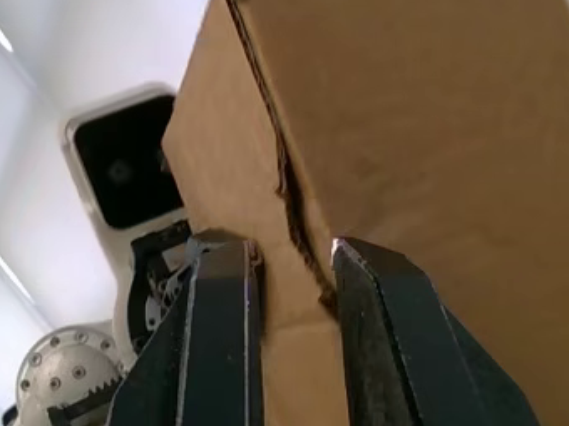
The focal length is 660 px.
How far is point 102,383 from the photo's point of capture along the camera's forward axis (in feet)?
0.884

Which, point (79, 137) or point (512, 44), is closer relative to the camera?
point (512, 44)

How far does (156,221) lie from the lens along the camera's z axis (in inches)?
8.69

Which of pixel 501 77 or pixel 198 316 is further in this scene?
pixel 501 77

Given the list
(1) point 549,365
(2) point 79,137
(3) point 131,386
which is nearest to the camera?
(3) point 131,386

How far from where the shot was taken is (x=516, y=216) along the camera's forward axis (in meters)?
0.114

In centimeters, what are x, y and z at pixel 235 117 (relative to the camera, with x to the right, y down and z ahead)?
(-0.9, -1.7, 11.9)

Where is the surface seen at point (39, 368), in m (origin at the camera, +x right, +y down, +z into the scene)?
(-0.104, 0.066, 0.270)

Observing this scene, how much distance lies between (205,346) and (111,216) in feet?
0.516

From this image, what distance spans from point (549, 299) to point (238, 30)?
2.73 inches

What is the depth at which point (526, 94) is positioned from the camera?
0.119 metres

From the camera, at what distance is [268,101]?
107 millimetres

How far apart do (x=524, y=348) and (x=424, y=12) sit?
0.196 feet

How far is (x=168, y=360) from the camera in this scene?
7.0 cm

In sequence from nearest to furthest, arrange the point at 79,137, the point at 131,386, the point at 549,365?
the point at 131,386 → the point at 549,365 → the point at 79,137

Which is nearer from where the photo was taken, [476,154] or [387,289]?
[387,289]

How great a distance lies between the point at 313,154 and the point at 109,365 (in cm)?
19.9

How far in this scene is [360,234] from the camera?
0.105m

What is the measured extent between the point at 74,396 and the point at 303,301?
189 millimetres

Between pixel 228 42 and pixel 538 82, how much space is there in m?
0.056

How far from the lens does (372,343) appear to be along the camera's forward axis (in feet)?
0.245

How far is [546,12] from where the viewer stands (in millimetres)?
123

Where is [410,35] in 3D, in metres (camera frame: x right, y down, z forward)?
(0.022, -0.031, 0.114)
